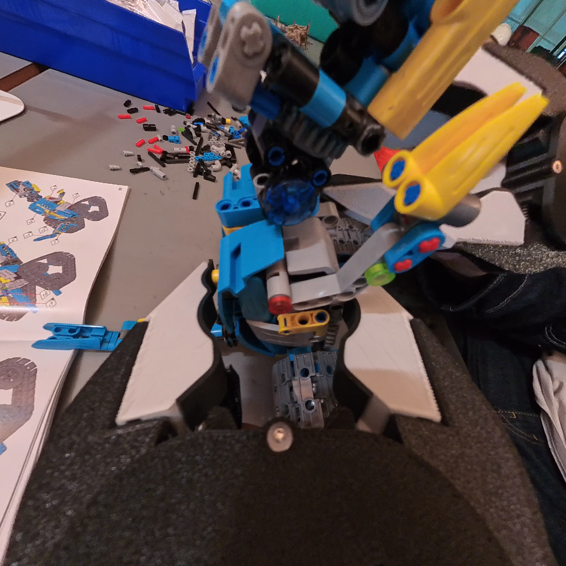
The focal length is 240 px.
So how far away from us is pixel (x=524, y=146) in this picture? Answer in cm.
12 centimetres
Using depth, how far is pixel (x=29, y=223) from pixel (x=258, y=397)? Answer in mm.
258 millimetres
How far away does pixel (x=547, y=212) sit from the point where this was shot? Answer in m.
0.11 metres
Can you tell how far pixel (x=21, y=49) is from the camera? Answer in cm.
33 centimetres
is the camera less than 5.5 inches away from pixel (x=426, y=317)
No
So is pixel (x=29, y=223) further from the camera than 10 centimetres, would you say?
Yes
